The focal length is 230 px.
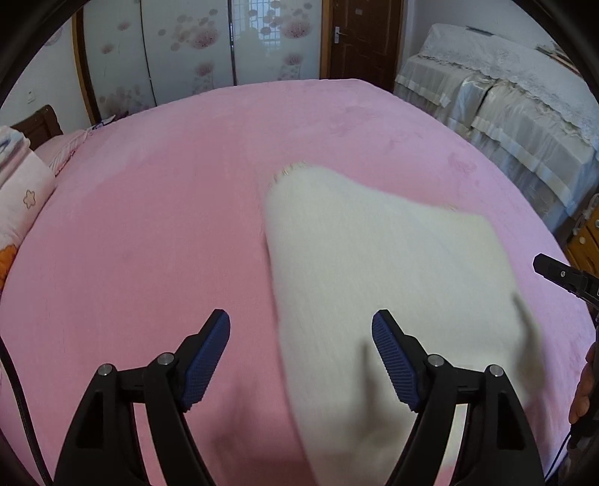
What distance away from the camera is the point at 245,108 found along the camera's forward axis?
64.7 centimetres

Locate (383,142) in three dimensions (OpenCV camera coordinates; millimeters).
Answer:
(197, -253, 459)

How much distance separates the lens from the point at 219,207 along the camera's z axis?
0.320 meters

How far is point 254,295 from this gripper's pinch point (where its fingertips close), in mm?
105

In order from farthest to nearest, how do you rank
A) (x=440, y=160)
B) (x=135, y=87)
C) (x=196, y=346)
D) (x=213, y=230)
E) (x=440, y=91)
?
(x=135, y=87)
(x=440, y=91)
(x=440, y=160)
(x=213, y=230)
(x=196, y=346)

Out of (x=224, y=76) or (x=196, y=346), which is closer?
(x=196, y=346)

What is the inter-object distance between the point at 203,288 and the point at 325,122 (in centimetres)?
52.3

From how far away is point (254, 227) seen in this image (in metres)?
0.286

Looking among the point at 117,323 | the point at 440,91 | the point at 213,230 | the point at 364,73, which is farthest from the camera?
the point at 364,73

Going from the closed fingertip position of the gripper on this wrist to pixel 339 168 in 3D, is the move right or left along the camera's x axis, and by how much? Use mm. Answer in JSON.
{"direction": "right", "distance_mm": 73}

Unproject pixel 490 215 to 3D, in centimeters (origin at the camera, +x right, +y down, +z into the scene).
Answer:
(36.0, -7.0, 31.3)

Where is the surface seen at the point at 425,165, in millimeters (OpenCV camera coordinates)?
(265, -182, 402)

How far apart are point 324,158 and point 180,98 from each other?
5.768 ft

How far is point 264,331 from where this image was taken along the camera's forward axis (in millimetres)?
203

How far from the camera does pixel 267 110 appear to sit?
0.617 m

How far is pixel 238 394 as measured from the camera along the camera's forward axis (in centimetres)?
16.6

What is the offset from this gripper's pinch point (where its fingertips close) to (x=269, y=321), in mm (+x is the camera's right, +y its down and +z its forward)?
(-26, 29, 78)

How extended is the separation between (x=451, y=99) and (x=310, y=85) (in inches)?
32.07

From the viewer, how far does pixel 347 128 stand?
509mm

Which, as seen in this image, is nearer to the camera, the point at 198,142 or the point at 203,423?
the point at 203,423

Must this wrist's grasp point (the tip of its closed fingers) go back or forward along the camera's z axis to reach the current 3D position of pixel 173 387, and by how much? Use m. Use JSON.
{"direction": "back", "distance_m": 0.071}

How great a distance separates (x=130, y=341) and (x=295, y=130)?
531mm

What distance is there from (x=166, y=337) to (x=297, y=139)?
45.0 centimetres

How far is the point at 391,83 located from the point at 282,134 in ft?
8.494

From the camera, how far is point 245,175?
1.221ft

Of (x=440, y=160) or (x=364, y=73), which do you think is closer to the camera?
(x=440, y=160)

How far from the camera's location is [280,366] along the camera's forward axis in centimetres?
18.3
